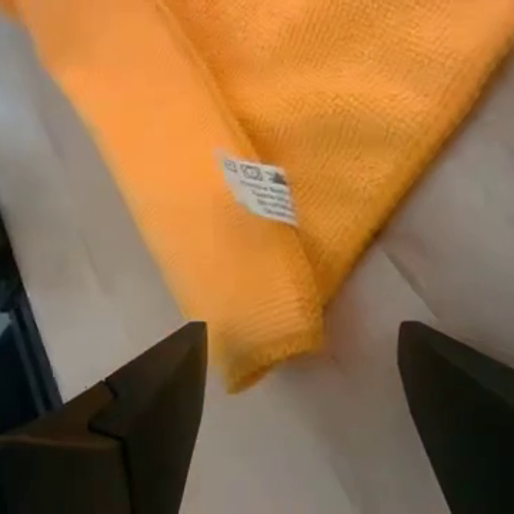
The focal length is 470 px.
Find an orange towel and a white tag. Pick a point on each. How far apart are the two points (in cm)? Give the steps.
Orange towel: at (321, 87), depth: about 12.2 cm
White tag: at (259, 184), depth: about 12.6 cm
Offset in the image plane: about 3.0 cm
Depth offset = 12.6 - 12.2 = 0.4 cm
Total distance = sqrt(offset in the image plane^2 + depth offset^2) = sqrt(3.0^2 + 0.4^2) = 3.0 cm
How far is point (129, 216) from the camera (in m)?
0.175
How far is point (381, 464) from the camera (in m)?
0.109
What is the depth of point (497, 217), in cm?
9.8
